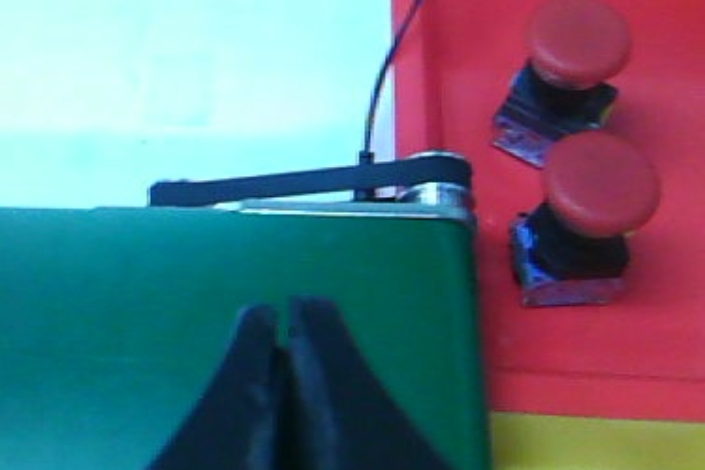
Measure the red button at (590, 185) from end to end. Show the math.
Actual size ~ 3.6 cm
Edge pixels: (546, 197), (655, 169)
Size in the image = sqrt((655 - 546)**2 + (197 - 169)**2) = 113 px
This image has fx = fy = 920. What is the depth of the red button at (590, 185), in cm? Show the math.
Depth = focal length * actual size / size in the image = 920 * 3.6 / 113 = 29.3 cm
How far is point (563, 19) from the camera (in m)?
0.339
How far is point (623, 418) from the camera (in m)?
0.305
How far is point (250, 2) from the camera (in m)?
0.450
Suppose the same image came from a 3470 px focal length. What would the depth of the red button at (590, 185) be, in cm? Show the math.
Depth = focal length * actual size / size in the image = 3470 * 3.6 / 113 = 110.5 cm
